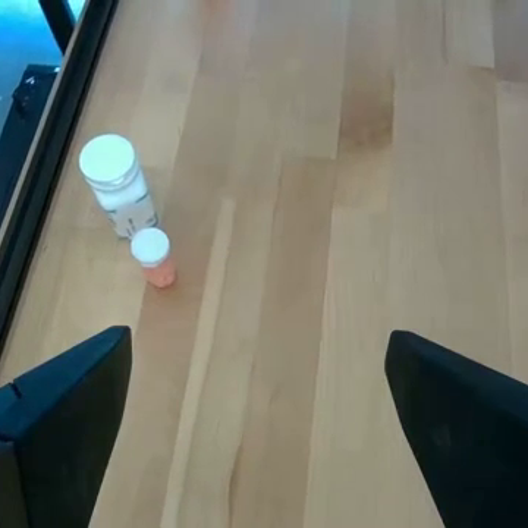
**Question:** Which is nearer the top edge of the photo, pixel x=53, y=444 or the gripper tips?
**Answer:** The gripper tips.

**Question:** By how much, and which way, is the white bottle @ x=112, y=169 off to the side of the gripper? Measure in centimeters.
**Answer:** 8.4 cm left.

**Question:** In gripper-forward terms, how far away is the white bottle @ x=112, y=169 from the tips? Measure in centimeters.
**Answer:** About 23.4 cm.

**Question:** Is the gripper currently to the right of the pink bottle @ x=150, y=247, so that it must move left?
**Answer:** Yes.

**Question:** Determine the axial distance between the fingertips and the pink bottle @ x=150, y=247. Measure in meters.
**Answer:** About 0.216 m.

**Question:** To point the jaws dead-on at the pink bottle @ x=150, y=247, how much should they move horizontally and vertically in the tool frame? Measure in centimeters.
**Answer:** 5.8 cm left; 4.2 cm down.

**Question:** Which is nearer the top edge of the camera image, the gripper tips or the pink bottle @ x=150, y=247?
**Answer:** The pink bottle @ x=150, y=247.

